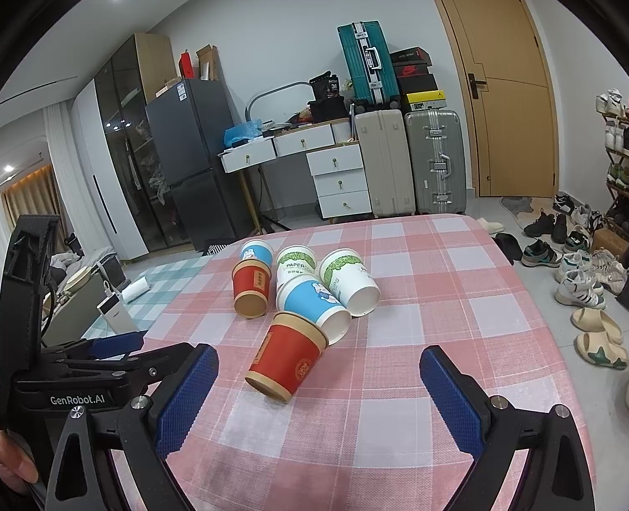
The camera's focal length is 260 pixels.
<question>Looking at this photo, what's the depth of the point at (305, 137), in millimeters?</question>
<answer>approximately 1541 millimeters</answer>
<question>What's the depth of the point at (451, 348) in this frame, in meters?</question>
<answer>approximately 0.256 meters</answer>
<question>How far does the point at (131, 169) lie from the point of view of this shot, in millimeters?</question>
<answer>approximately 2015 millimeters</answer>
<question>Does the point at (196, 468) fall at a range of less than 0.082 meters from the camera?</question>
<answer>no</answer>
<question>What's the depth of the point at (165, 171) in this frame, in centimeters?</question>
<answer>approximately 183.3 centimeters</answer>
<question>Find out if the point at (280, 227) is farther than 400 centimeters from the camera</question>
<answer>no</answer>
